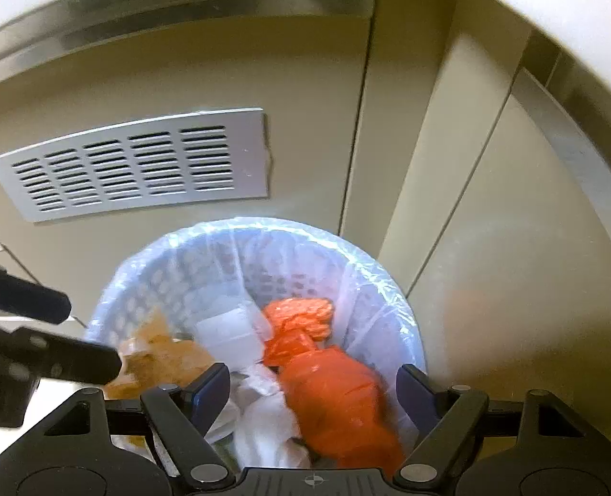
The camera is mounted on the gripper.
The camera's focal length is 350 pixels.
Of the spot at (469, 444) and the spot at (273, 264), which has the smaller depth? spot at (469, 444)
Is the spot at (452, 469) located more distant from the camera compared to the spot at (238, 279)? No
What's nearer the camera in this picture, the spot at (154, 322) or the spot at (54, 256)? spot at (154, 322)
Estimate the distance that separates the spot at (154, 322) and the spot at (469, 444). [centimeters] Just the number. 22.1
